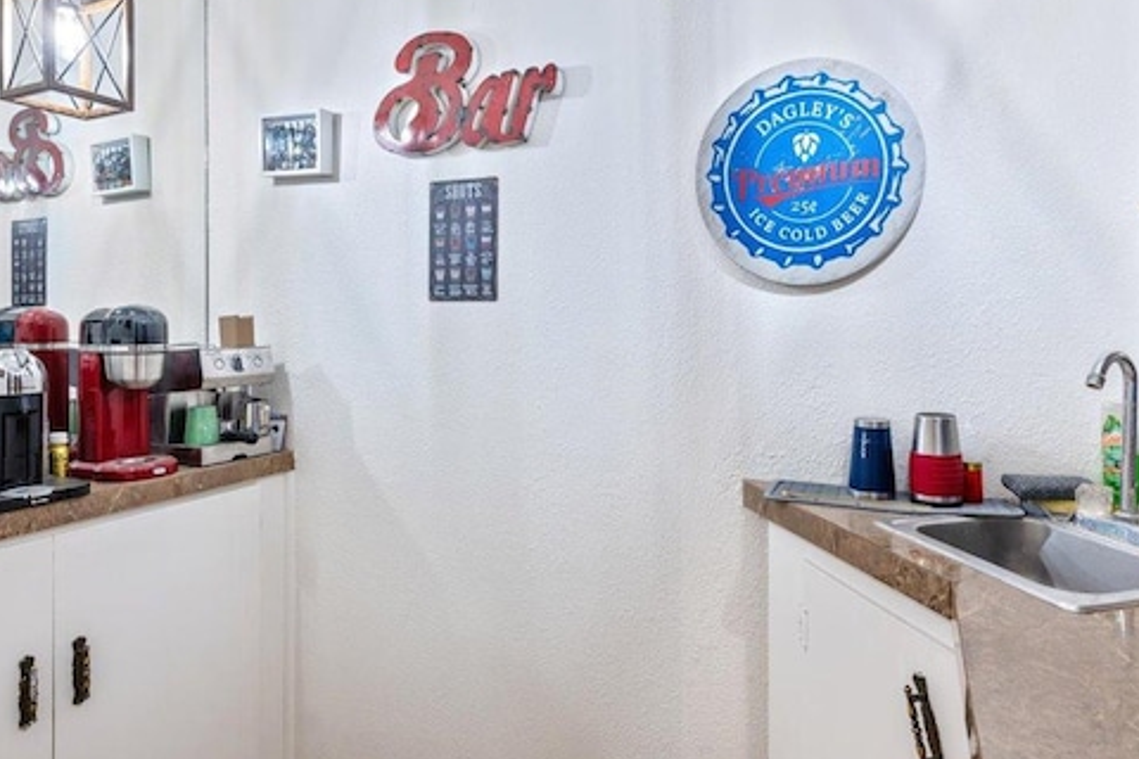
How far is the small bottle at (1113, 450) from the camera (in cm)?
152.1
